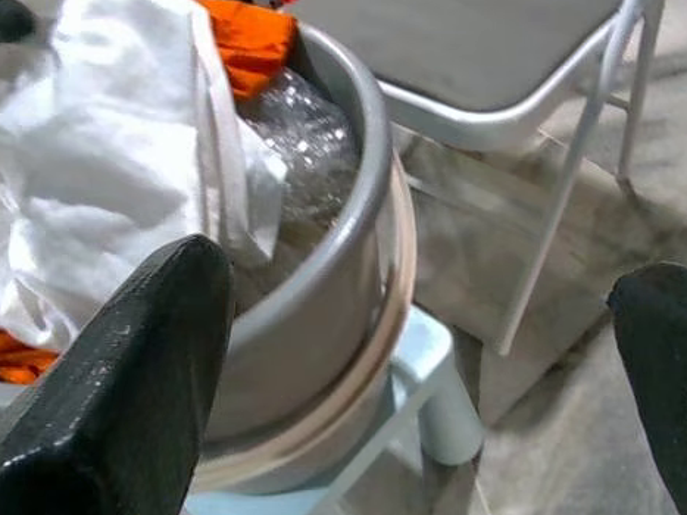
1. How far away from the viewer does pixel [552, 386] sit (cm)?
84.2 centimetres.
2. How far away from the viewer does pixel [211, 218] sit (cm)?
32.8 centimetres.
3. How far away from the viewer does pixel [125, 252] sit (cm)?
31.4 centimetres.
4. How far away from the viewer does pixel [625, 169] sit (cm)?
100.1 centimetres.
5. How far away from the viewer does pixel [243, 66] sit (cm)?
41.9 centimetres.
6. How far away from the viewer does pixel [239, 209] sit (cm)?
35.6 centimetres.
